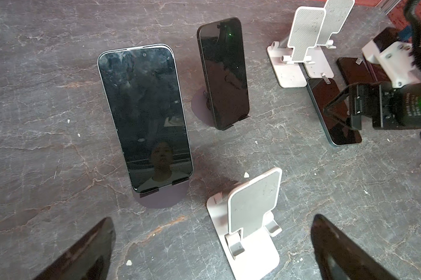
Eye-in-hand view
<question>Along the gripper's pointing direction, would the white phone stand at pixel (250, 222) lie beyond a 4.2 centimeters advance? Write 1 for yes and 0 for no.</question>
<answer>1</answer>
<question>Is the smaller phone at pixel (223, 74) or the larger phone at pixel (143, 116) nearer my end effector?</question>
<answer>the larger phone</answer>
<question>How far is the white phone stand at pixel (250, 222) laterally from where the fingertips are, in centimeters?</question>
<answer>4.5 centimeters to the right</answer>
